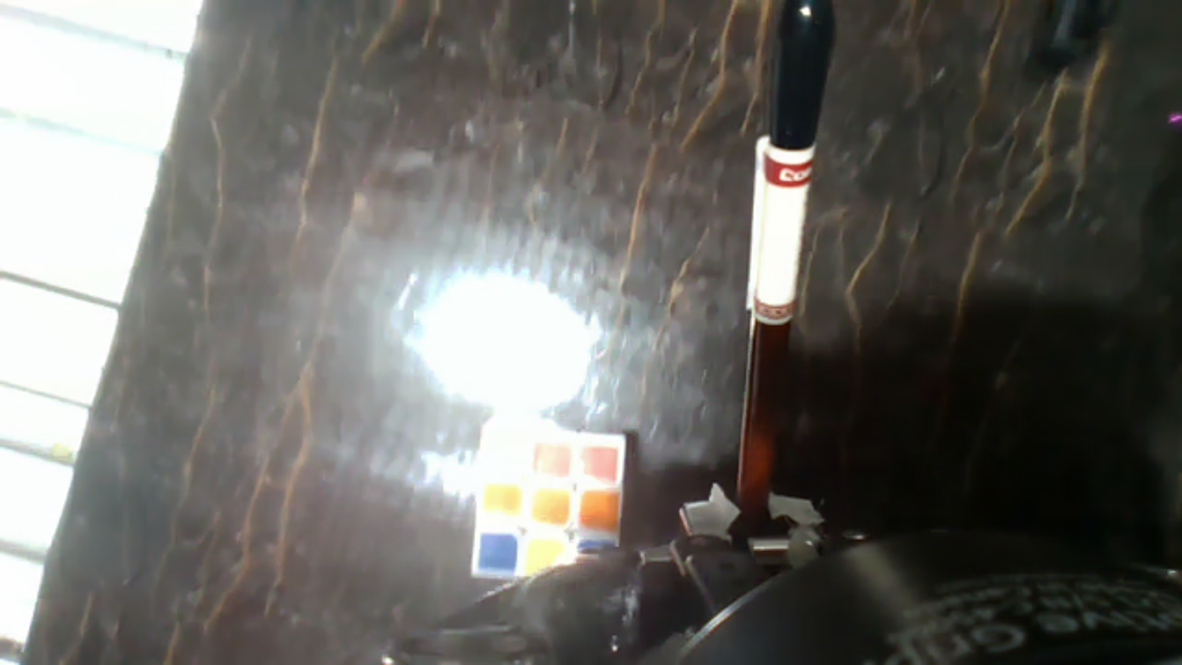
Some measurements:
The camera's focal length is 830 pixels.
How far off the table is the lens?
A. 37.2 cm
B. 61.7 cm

A. 37.2 cm

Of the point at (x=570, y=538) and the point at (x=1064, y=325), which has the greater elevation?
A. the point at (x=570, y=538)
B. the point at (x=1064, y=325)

A. the point at (x=570, y=538)

